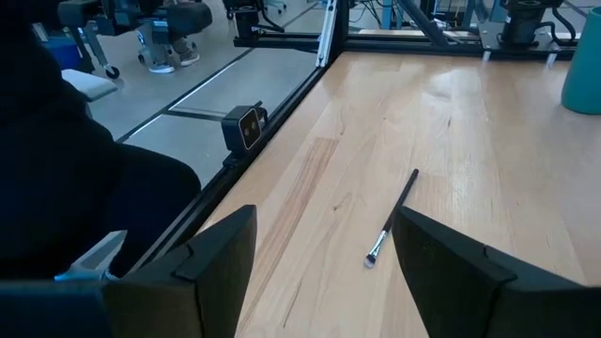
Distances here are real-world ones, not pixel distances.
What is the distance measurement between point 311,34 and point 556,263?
688 millimetres

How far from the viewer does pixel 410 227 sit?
9.1 cm

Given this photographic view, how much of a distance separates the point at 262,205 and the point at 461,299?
0.273 m

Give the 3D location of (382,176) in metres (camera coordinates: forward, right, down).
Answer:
(0.349, 0.096, 0.011)

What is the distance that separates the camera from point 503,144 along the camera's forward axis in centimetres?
38.2

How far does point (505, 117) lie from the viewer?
1.406 ft

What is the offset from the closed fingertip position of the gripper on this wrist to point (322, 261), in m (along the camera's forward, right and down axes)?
(0.158, 0.010, 0.064)

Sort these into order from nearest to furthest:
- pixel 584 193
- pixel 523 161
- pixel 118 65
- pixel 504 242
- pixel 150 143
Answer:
pixel 504 242 < pixel 584 193 < pixel 523 161 < pixel 150 143 < pixel 118 65

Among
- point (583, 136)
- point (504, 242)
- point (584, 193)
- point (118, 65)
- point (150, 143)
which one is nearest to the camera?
point (504, 242)

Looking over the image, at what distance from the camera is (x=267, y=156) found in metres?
0.401

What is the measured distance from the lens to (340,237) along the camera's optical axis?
11.28 inches

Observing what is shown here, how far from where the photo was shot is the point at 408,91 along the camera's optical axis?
0.517m

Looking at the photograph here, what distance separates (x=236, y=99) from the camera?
99.45 inches

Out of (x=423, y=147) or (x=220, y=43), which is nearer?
(x=423, y=147)

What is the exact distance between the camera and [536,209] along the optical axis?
0.294 m

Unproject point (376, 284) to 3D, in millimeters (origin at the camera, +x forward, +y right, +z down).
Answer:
(247, 63, 95)

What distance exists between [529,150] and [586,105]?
0.449ft

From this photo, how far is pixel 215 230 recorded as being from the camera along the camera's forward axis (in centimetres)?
8.3

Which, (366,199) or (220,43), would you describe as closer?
(366,199)

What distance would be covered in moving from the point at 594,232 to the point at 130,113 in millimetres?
2791

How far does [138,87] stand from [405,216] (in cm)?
332.1

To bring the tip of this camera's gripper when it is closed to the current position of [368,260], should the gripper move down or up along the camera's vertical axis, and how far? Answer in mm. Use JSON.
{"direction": "down", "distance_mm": 62}

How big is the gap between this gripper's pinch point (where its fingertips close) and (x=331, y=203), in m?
0.216

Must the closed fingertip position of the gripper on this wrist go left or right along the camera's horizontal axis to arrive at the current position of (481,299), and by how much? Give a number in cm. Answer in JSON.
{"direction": "right", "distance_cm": 2.7}

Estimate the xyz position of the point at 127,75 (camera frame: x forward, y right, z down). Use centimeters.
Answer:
(319.8, -180.6, -96.5)

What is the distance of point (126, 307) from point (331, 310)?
0.717ft
